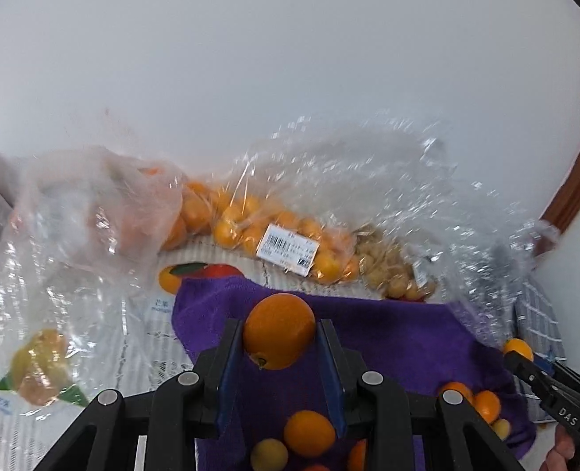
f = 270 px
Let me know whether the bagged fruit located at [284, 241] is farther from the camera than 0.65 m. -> No.
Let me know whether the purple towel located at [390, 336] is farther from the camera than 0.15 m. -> Yes.
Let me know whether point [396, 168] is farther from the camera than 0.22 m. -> Yes.
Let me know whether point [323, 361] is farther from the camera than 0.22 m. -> No.
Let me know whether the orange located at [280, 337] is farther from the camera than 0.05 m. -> Yes.
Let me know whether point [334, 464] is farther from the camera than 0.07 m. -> Yes.
